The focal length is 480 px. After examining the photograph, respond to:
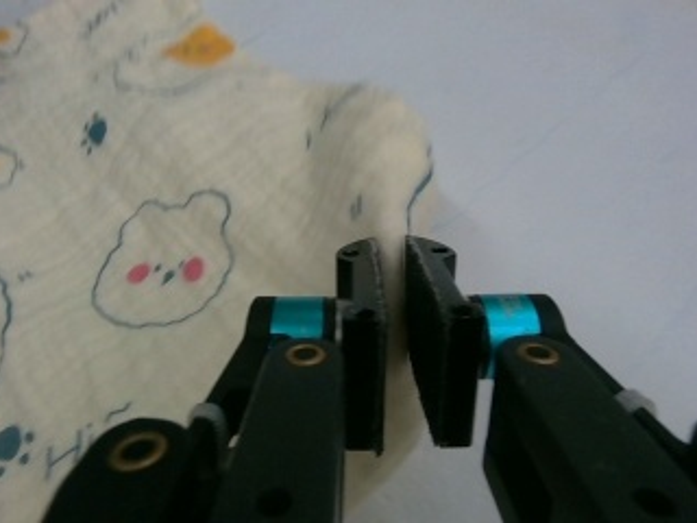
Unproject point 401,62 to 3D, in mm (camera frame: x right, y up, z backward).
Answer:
(24, 89, -212)

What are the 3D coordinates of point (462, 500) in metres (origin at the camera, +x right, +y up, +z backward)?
(0.030, -0.062, -0.124)

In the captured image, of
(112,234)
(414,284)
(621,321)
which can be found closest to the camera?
(414,284)

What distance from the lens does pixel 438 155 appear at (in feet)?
0.600

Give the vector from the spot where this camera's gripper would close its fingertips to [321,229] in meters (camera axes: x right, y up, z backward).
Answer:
(-0.016, 0.017, -0.049)

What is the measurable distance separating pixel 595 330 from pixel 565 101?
0.099 metres

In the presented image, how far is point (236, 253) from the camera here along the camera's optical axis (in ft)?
0.547

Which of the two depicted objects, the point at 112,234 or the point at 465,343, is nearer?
the point at 465,343

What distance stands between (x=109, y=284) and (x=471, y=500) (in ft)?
0.438

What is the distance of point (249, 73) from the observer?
0.215 metres

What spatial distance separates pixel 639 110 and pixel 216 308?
178mm

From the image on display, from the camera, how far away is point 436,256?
3.81 inches

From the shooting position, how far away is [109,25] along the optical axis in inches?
9.54

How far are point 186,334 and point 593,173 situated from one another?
0.506ft

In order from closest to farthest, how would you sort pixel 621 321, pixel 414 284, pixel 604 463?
pixel 604 463 → pixel 414 284 → pixel 621 321

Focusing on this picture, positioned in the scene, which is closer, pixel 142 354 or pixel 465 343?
pixel 465 343

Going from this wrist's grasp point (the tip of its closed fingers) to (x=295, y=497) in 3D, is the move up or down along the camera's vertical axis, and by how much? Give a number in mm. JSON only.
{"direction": "down", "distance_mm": 17}

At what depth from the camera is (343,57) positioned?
216mm

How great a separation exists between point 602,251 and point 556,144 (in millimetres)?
48

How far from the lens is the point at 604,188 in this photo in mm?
170

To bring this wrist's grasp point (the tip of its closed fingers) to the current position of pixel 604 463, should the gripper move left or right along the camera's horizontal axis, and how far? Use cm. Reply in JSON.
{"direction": "right", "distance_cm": 2.0}

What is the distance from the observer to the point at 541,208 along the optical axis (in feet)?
0.550

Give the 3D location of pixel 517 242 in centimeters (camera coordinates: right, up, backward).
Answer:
(5.7, 0.6, -16.1)

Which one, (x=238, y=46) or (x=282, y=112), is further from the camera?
(x=238, y=46)

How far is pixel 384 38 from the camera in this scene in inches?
8.69

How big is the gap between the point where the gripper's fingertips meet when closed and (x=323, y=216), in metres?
0.056

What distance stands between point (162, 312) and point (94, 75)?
0.138 metres
